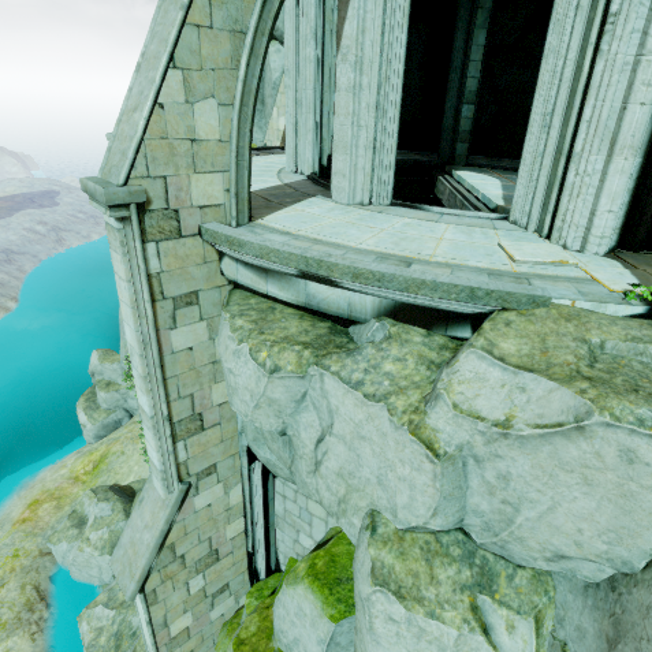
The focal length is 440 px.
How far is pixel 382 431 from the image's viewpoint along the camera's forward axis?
13.4 ft

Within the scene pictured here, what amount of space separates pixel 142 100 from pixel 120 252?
1.83 meters

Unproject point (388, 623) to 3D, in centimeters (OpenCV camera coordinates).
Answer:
(57, 261, 393)

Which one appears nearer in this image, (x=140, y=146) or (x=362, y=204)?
(x=140, y=146)

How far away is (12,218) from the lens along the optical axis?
50.8 metres

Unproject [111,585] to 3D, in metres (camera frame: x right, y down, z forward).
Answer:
(-7.26, 8.84, 15.89)

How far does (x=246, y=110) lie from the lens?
579 centimetres

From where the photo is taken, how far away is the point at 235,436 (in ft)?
26.3

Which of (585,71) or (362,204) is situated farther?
(362,204)

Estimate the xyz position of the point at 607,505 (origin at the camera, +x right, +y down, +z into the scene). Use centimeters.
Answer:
(201, 127, 303)

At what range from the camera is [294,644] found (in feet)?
22.5

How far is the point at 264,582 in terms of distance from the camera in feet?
31.5

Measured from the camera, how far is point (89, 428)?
74.9 feet

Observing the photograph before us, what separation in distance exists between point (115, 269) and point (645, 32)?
7.12 metres

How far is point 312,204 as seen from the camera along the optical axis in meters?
7.87

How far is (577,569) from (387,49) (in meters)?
7.31

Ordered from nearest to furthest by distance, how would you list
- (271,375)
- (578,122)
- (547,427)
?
(547,427) → (271,375) → (578,122)

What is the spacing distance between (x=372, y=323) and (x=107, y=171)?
12.5ft

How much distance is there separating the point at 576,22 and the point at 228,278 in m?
5.85

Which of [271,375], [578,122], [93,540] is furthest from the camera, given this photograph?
[93,540]

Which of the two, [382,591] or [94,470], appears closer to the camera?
[382,591]

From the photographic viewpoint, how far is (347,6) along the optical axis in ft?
21.8

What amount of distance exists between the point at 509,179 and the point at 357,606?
464 inches
